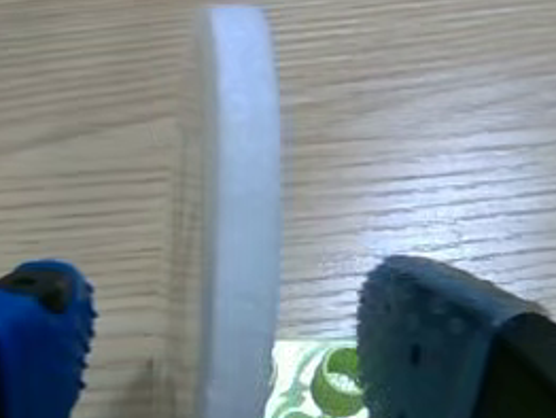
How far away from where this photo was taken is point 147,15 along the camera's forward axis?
208mm

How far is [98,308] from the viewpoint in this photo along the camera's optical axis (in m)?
0.159

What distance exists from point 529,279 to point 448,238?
0.056ft

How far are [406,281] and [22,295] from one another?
5.7 centimetres

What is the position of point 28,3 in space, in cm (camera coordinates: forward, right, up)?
(20.8, -6.3, 5.2)

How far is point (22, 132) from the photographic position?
0.183 meters

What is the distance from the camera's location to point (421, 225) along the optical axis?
178 millimetres

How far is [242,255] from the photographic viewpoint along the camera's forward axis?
81 mm

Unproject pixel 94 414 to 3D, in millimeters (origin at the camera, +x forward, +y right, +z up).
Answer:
(146, -33, -37)

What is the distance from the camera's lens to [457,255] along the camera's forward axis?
0.571ft

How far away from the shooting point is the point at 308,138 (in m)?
0.189

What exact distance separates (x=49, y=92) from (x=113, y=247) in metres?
0.046

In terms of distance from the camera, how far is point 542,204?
0.601ft

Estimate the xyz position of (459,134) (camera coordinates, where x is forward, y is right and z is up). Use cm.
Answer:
(19.3, 3.9, 1.6)

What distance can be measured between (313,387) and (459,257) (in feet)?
0.183

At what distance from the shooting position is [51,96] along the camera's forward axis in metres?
0.190

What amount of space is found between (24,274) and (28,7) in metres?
0.103
